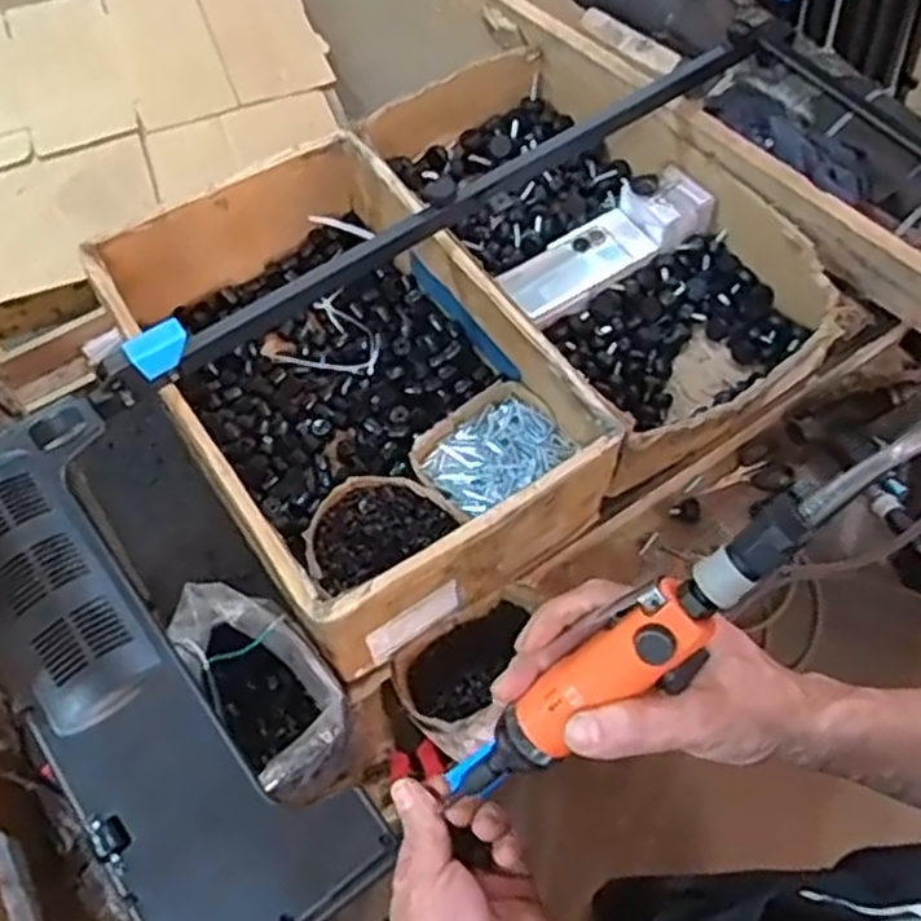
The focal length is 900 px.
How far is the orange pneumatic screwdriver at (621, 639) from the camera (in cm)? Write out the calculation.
Opposite edges: (445, 775), (802, 544)
Actual size parallel to the image plane ≈ 21.8 cm
Size in pixels = √((802 − 445)² + (775 − 544)²) = 425 px
Depth = focal length × actual size / size in pixels = 900 × 21.8 / 425 = 46.2 cm
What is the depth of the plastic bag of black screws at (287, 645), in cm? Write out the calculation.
Opposite edges: (186, 583), (320, 796)
Actual size parallel to the image plane ≈ 22.7 cm
Size in pixels = √((320 − 186)² + (796 − 583)²) = 252 px
Depth = focal length × actual size / size in pixels = 900 × 22.7 / 252 = 81.1 cm
